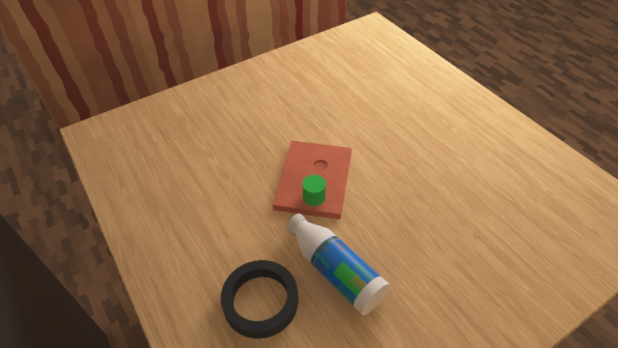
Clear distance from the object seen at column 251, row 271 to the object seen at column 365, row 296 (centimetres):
3.1
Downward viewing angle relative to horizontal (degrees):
49
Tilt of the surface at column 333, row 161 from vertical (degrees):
90
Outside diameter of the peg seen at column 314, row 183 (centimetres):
3.7
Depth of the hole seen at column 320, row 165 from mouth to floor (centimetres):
0.5
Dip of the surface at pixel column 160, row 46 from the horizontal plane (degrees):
90
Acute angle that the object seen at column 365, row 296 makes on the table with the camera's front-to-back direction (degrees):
41
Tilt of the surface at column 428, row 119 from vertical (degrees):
90
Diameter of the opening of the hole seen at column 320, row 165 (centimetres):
2.5
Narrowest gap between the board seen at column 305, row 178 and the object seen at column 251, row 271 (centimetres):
10.5
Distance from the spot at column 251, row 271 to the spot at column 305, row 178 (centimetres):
16.8
